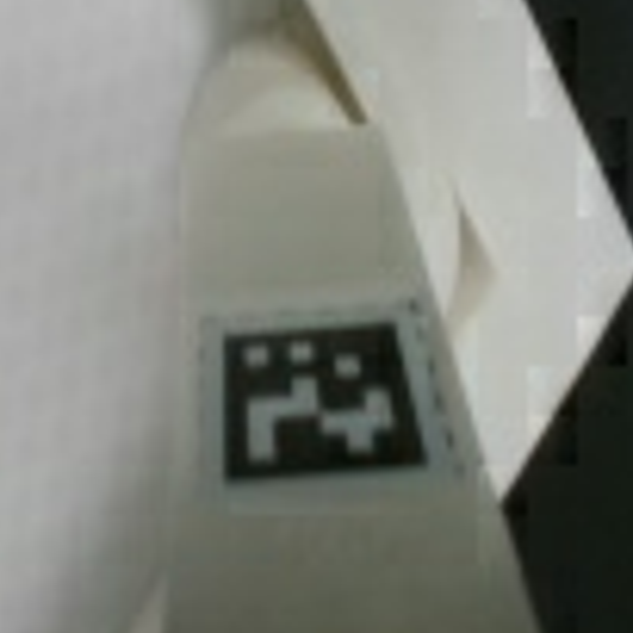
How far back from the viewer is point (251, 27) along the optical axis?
186mm

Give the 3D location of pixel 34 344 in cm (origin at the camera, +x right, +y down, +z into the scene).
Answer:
(-5.5, 0.3, 18.9)

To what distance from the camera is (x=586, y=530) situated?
224mm

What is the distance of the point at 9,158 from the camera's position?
18.1 centimetres

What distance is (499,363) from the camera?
17.8 cm

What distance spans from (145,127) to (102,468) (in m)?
0.041

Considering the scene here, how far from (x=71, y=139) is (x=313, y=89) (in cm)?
4.7

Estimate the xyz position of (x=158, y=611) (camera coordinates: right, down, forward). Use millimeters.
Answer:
(-32, 34, 200)

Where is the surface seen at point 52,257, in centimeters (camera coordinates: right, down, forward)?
(-5.1, -0.6, 18.7)

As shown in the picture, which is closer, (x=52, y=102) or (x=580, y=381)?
(x=52, y=102)

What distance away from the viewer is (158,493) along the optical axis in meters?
0.200

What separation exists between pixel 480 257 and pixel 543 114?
18 mm

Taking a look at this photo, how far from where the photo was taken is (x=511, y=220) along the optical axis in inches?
6.81

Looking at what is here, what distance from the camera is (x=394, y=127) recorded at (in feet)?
0.547

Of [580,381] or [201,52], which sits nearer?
[201,52]

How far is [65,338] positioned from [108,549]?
0.027 meters

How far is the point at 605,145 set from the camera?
0.679 feet

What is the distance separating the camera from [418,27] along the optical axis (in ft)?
0.535

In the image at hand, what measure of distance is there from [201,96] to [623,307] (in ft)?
0.318

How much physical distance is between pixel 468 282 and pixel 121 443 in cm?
7.2
